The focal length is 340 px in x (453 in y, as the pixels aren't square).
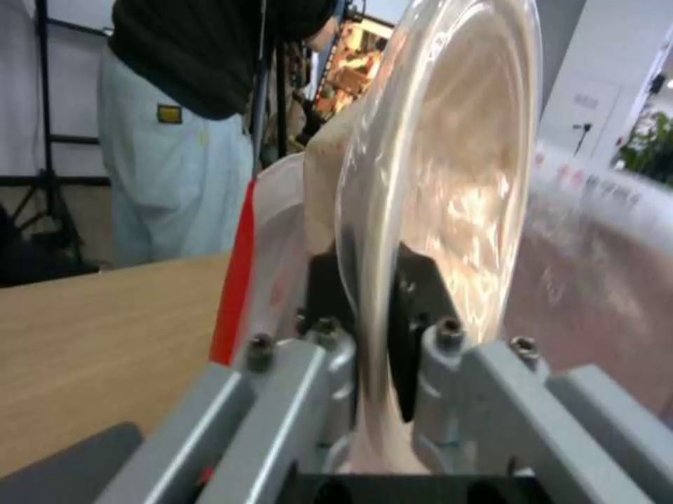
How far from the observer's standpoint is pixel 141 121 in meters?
0.723

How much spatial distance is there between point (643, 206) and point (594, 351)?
0.300 ft

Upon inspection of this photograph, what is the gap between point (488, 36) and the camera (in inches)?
5.59

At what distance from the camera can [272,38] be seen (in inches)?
35.17

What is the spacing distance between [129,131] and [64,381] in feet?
1.640

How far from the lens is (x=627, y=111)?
369.7 cm

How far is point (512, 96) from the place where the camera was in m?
0.164

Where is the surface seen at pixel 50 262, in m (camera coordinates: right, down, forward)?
(-1.295, 0.023, 1.518)

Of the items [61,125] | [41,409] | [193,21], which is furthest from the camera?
[61,125]

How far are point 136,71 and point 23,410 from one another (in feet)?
1.860

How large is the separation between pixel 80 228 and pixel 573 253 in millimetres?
2338

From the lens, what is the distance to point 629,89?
368.0 centimetres

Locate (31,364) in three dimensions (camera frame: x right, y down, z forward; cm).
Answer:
(-34.1, 9.2, 37.5)

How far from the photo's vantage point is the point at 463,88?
6.20 inches

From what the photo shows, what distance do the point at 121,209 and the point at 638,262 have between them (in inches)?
38.05

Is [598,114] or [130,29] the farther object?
[598,114]

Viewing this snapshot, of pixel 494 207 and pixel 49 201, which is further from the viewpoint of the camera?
pixel 49 201

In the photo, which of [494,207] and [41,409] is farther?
[41,409]

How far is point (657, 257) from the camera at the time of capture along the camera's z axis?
0.810 feet

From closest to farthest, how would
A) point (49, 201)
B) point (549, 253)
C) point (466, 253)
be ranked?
1. point (466, 253)
2. point (549, 253)
3. point (49, 201)

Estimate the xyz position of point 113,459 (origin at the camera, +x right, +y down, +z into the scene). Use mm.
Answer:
(-218, 150, 329)

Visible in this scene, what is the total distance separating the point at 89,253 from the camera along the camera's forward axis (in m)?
1.806

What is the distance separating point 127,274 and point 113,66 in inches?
15.94
